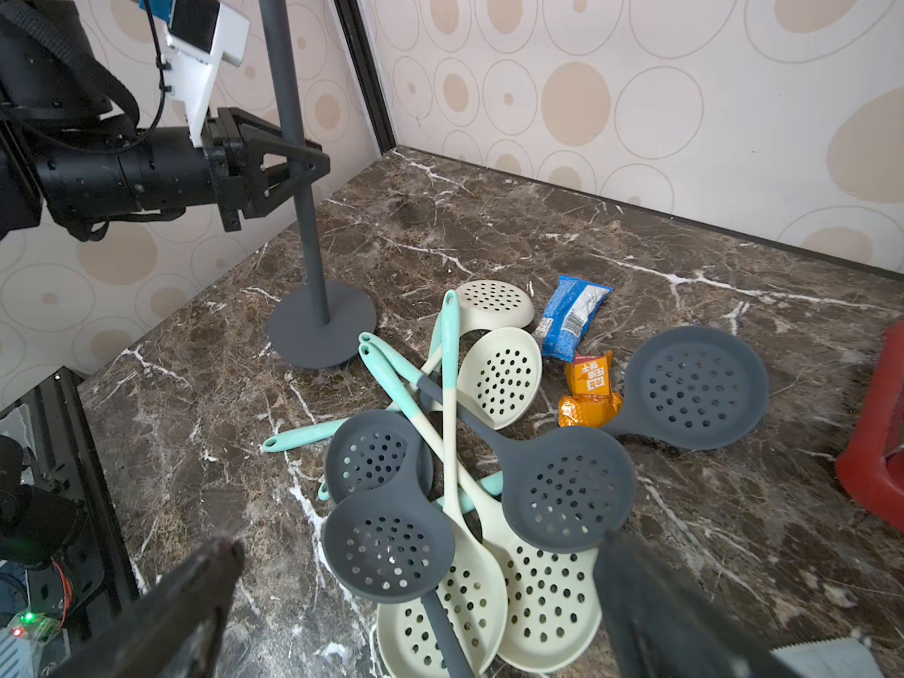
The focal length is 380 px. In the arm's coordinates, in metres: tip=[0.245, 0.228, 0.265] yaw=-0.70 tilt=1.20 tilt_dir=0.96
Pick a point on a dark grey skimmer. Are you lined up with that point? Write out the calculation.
Dark grey skimmer: at (568, 487)
Spot straight below the gripper: (492, 645)
Error right in the image ≈ 0.070 m
Error up in the image ≈ 0.092 m
Image right, in the arm's axes = (cos(yaw), sin(yaw)) = (cos(-0.70), sin(-0.70)) = (0.765, -0.644)
Image up, in the arm's axes = (-sin(yaw), cos(yaw)) = (0.644, 0.765)
Move = error right * image right + error up * image up = 0.070 * (0.765, -0.644) + 0.092 * (0.644, 0.765) = (0.113, 0.025) m
Target = tip + move = (0.245, 0.228) + (0.113, 0.025) = (0.358, 0.253) m
Distance to move = sqrt(0.113^2 + 0.025^2) = 0.116 m
Lined up (within 0.02 m)? 0.116 >= 0.02, so no
